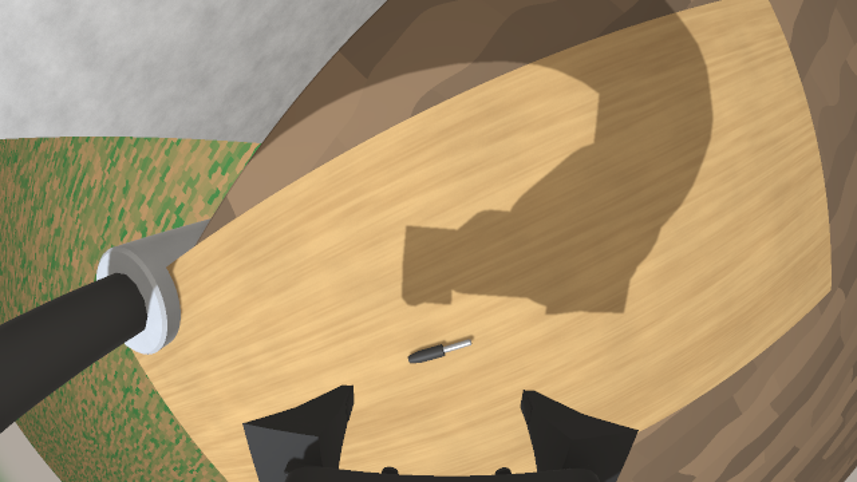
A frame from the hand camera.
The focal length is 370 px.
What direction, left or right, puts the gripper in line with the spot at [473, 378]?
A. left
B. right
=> B
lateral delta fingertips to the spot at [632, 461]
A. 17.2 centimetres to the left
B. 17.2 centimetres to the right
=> B
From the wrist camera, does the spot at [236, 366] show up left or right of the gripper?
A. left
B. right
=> A
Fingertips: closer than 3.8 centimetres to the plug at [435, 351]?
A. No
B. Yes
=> A
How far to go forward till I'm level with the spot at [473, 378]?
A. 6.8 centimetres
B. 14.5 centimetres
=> A
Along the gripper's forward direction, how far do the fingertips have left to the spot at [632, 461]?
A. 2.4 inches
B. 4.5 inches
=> A
